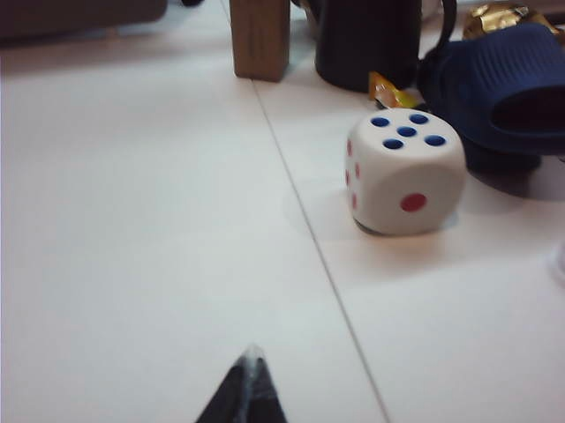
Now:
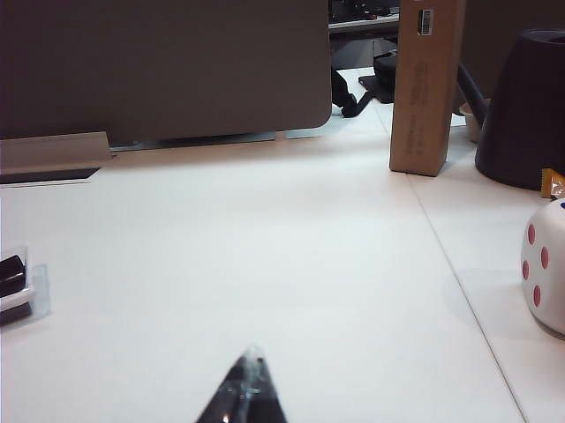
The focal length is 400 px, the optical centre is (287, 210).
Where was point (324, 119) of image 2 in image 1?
[161, 10]
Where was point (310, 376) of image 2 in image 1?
[164, 308]
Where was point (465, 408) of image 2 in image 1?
[298, 307]
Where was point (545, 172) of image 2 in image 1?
[371, 75]
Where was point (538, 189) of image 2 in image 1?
[367, 91]
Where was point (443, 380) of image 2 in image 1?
[281, 286]
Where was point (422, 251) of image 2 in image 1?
[266, 166]
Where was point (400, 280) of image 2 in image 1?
[246, 198]
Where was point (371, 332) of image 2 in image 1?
[220, 254]
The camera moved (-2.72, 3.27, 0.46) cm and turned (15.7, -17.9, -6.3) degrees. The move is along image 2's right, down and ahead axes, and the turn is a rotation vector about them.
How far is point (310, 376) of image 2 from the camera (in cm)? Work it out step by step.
In image 1: (164, 308)
Lens distortion: small
Corrected for the turn = (164, 308) rotated by (-15.7, 17.9, 6.3) degrees = (270, 419)
Parallax in y = 419 - 376 = 43 px
Pixels from centre = 419 - 210 = 209 px
Depth = (focal length * move down - pixels from centre * move ahead) / parallax = (400 * 3.27 - 209 * 0.46) / 43 = (1308 - 96.14) / 43 = 1211.86 / 43 = 28.2 cm
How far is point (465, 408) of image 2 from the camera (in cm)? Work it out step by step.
In image 1: (298, 307)
Lens distortion: small
Corrected for the turn = (298, 307) rotated by (-15.7, 17.9, 6.3) degrees = (418, 454)
Parallax in x = 418 - 465 = -47 px
Pixels from centre = 418 - 287 = 131 px
Depth = (focal length * move right - pixels from centre * move ahead) / parallax = (400 * (-2.72) - 131 * 0.46) / (-47) = (-1088 - 60.26) / (-47) = -1148.26 / (-47) = 24.4 cm
